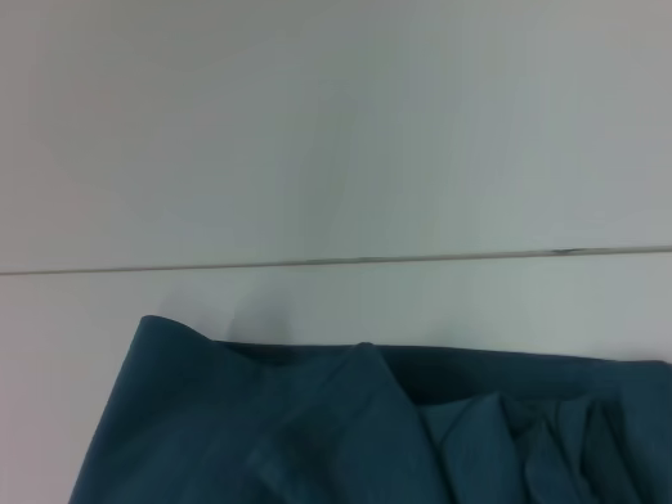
**What's the as-the-crow-flies distance from pixel (142, 197) to pixel (395, 19), in meters? Leave out the unit.**
0.21

**Of pixel (186, 90) and pixel (617, 41), which lies nearer to the camera?**
pixel (617, 41)

**How far away does pixel (231, 247) sit from the point where this was shot, in meters? Leave out the unit.**
0.49

**What distance is pixel (493, 304) from the camera at, in meters? Leave out the unit.**
0.38

**what's the real distance pixel (493, 304) to pixel (231, 247)
Measure in meters. Leave out the unit.**
0.18

**How far is pixel (142, 197) from where the picture was taken, in meters? Leave out the unit.**
0.55

**Give the depth of pixel (395, 19) relative to the camera. Measure in meters. Leave out the unit.**
0.53

**Pixel (165, 18) is how far from the camera, in meters? Leave out the unit.**
0.66

